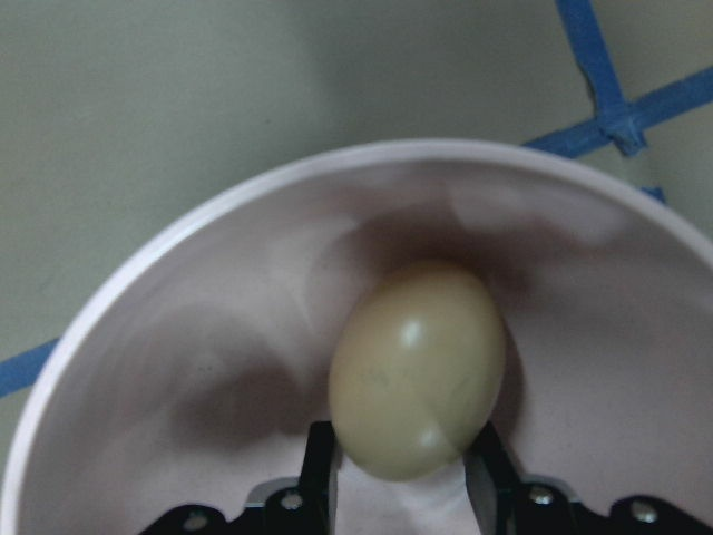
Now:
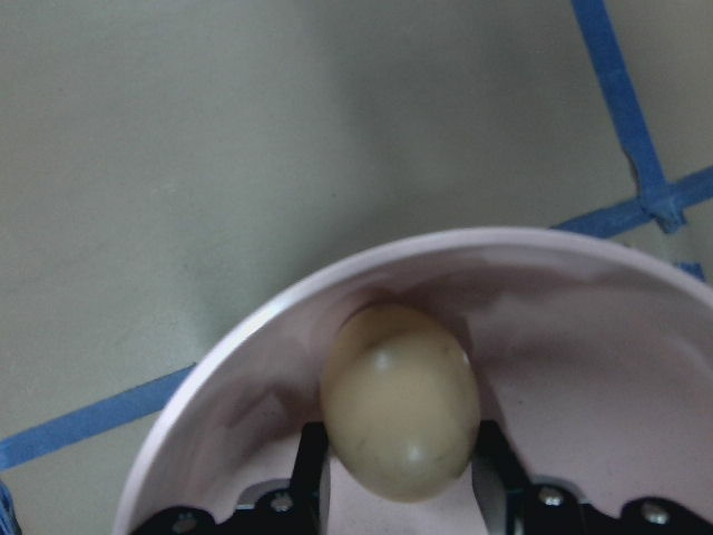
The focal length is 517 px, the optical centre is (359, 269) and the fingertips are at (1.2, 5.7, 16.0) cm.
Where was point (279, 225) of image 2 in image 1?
[208, 156]
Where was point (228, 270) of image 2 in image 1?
[156, 206]
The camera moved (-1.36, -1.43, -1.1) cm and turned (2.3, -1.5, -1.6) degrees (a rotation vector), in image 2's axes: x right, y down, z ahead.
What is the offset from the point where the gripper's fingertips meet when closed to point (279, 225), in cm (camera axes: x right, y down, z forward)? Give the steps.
Match in image 1: (208, 156)
Lens distortion: small
With the camera's turn undone = (208, 156) rotated by (-2.3, 1.5, 1.6) degrees = (227, 174)
Disparity in x = 227 - 279 = -52 px
Pixels from centre = 227 - 359 = -132 px
Depth = (focal length * move right - pixels from centre * move ahead) / disparity = (517 * (-1.36) - (-132) * (-1.1)) / (-52) = (-703.12 - 145.2) / (-52) = -848.32 / (-52) = 16.3 cm
Right of the camera = (x - centre x) * depth / focal length = (279 - 359) * 16.3 / 517 = -2.5 cm
Down from the camera = (y - centre y) * depth / focal length = (225 - 269) * 16.3 / 517 = -1.4 cm
Offset = (right, down, depth) - fingertips = (-2.5, -1.4, 16.3) - (1.2, 5.7, 16.0) = (-3.7, -7.1, 0.3) cm
Between the fingers? no
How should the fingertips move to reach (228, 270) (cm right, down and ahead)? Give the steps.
Match in image 1: (156, 206)
Lens distortion: small
With the camera's turn undone = (156, 206) rotated by (-2.3, 1.5, 1.6) degrees = (174, 222)
Disparity in x = 174 - 228 = -54 px
Pixels from centre = 174 - 359 = -185 px
Depth = (focal length * move right - pixels from centre * move ahead) / disparity = (517 * (-1.36) - (-185) * (-1.1)) / (-54) = (-703.12 - 203.5) / (-54) = -906.62 / (-54) = 16.8 cm
Right of the camera = (x - centre x) * depth / focal length = (228 - 359) * 16.8 / 517 = -4.3 cm
Down from the camera = (y - centre y) * depth / focal length = (270 - 269) * 16.8 / 517 = 0.0 cm
Offset = (right, down, depth) - fingertips = (-4.3, 0.0, 16.8) - (1.2, 5.7, 16.0) = (-5.5, -5.7, 0.8) cm
Between the fingers? no
